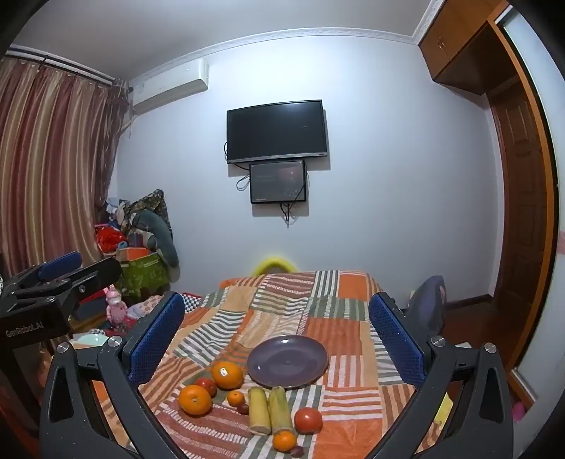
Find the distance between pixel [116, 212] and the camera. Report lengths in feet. 5.3
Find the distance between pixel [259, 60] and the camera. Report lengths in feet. 4.7
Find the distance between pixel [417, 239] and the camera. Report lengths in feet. 4.6
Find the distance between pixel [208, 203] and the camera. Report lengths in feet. 5.5
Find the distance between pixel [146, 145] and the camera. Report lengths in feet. 5.6
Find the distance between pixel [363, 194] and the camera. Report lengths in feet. 4.8
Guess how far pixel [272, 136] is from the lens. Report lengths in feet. 4.7
